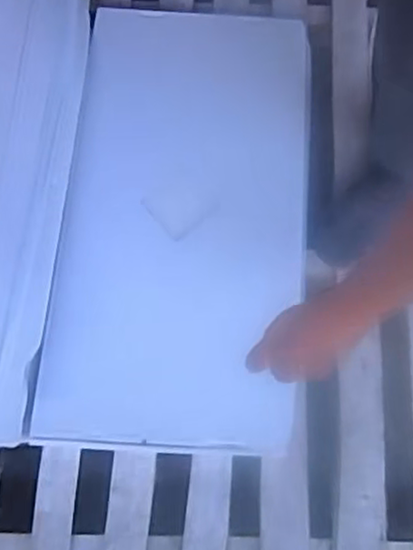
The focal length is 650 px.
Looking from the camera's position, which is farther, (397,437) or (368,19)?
(368,19)

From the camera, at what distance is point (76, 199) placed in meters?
0.879

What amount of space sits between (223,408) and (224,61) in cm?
50.9

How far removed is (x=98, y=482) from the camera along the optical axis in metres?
0.865

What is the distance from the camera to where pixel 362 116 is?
1.019 metres

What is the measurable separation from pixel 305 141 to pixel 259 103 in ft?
0.293

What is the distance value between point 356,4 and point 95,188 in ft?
1.853

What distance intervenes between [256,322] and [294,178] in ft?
0.718

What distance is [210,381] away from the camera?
85.5 cm

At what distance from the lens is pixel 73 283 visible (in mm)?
864

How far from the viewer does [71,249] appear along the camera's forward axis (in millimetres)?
868

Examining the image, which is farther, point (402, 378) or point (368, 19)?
point (368, 19)

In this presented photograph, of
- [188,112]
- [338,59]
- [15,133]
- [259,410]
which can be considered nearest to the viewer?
[15,133]

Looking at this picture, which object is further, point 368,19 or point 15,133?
point 368,19

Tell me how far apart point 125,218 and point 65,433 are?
287mm

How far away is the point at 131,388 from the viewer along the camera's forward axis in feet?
2.797

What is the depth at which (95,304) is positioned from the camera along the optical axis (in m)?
0.868

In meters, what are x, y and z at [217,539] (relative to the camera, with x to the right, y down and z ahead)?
(0.015, 0.335, 0.848)

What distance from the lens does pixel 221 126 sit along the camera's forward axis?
3.045 feet

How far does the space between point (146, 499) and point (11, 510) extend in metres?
0.182

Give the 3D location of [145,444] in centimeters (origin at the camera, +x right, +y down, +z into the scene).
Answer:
(-7.6, 21.4, 84.5)

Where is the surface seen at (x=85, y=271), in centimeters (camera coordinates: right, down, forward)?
(-15.9, -0.5, 86.9)

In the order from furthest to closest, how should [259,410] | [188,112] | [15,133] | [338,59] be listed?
[338,59] → [188,112] → [259,410] → [15,133]
